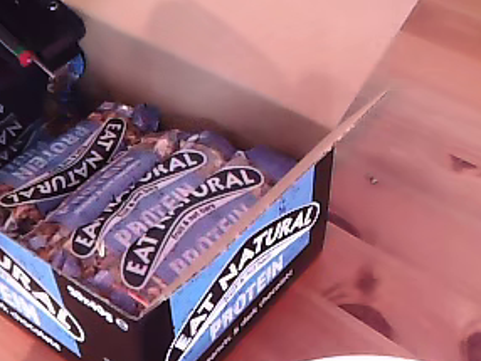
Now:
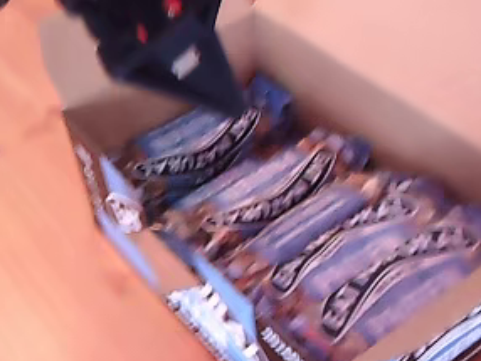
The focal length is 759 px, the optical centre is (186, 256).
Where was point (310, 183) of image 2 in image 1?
[104, 151]
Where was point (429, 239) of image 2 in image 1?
[217, 182]
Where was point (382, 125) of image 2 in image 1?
[167, 82]
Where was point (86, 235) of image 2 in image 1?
out of view
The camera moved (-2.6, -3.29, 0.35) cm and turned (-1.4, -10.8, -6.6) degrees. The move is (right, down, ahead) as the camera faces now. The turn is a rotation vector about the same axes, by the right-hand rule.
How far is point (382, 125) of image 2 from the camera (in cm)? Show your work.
In image 1: (167, 82)
Lens distortion: small
With the camera's turn undone = (167, 82) rotated by (1.4, 10.8, 6.6) degrees = (333, 67)
Disparity in y = 67 - 125 = -58 px
Pixels from centre = 67 - 256 = -189 px
Depth = (focal length · move down - pixels from centre · move ahead) / disparity = (759 · (-3.29) - (-189) · 0.35) / (-58) = (-2497.11 - (-66.15)) / (-58) = -2430.96 / (-58) = 41.9 cm
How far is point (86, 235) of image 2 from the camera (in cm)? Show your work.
In image 1: out of view, so can't triangulate
Estimated depth ≈ 48.9 cm
